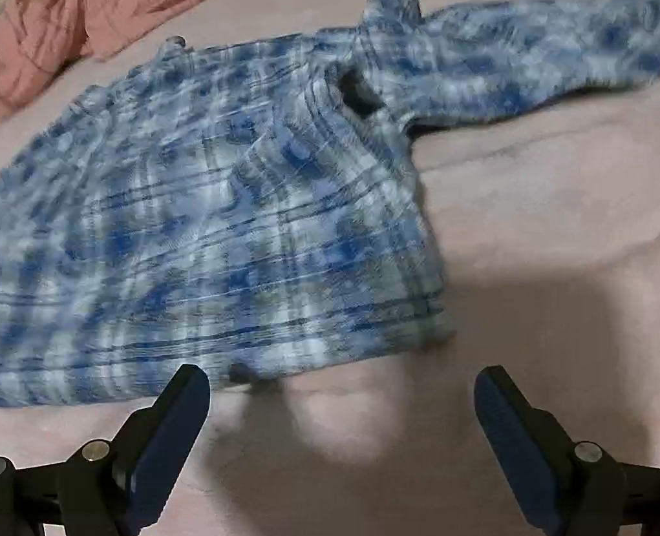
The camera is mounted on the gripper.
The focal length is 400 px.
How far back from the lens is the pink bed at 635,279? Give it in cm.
About 12.3 centimeters.

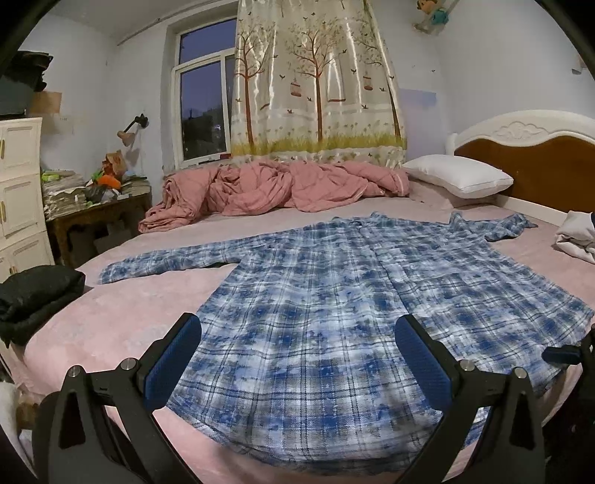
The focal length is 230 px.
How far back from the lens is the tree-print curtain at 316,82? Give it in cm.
About 124.8 centimeters.

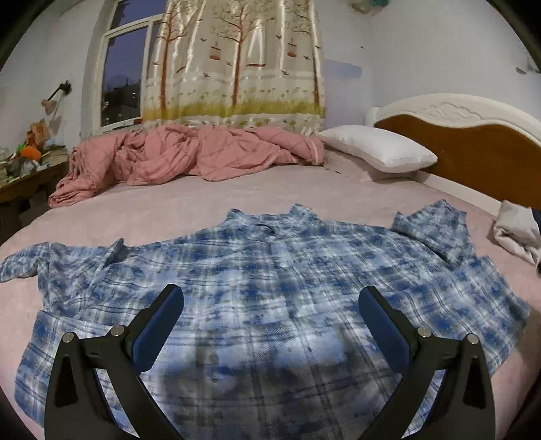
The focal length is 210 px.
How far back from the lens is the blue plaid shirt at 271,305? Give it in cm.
About 21.1 centimeters.

